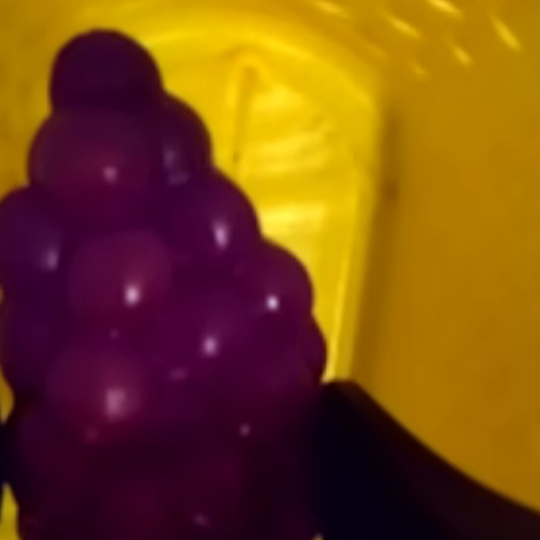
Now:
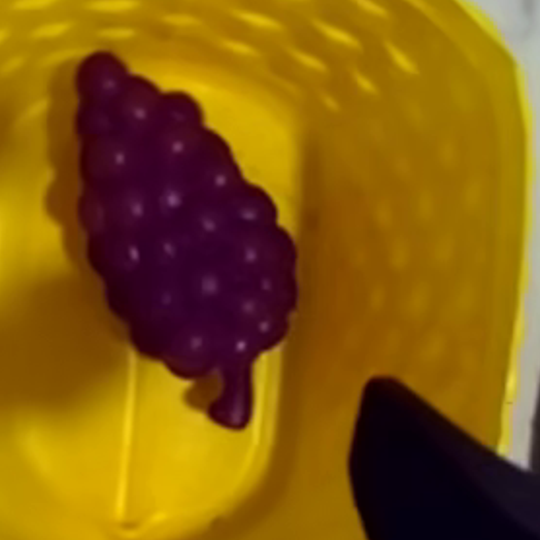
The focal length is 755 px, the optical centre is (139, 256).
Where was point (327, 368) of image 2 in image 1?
[402, 344]
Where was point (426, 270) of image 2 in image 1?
[518, 254]
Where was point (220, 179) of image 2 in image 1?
moved
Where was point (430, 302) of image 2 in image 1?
[521, 286]
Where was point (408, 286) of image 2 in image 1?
[498, 268]
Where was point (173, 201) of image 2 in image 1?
moved
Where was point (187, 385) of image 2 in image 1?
hidden
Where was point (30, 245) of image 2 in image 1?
hidden
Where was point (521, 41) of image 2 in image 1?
out of view
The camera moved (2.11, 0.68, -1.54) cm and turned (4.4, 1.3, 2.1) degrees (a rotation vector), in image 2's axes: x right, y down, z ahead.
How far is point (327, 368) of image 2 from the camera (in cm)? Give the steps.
Match in image 1: (402, 344)
Lens distortion: too large to triangulate
Depth by eye ≈ 28.1 cm
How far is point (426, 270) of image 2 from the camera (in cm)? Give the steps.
Match in image 1: (518, 254)
Lens distortion: too large to triangulate
Depth by eye ≈ 23.3 cm
